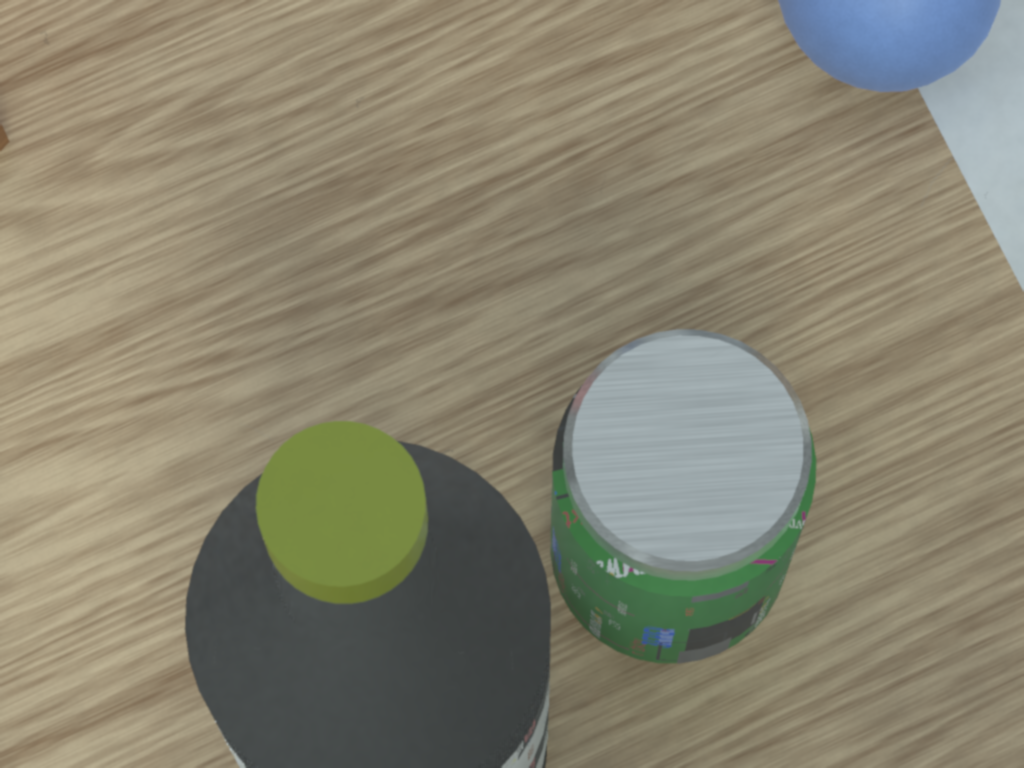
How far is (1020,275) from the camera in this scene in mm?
982

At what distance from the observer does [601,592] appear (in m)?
0.89

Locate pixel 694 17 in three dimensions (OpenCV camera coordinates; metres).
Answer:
(0.049, -0.098, 0.999)

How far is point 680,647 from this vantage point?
92.7cm

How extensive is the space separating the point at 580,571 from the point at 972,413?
13.8 centimetres

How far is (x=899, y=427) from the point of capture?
97.2 centimetres

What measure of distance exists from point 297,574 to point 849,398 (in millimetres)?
342

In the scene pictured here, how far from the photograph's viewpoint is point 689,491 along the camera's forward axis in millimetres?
845

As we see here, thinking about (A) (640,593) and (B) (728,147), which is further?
(B) (728,147)

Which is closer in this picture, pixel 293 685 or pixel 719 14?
pixel 293 685

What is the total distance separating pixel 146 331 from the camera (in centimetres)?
97.9

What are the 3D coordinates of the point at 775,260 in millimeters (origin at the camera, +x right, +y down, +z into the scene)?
(69, -33, 983)

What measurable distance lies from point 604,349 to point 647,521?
14.0 centimetres

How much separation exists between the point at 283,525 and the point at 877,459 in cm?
33.9

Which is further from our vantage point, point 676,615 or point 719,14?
point 719,14

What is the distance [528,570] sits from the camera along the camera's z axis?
76.5cm

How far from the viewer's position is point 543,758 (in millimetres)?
908
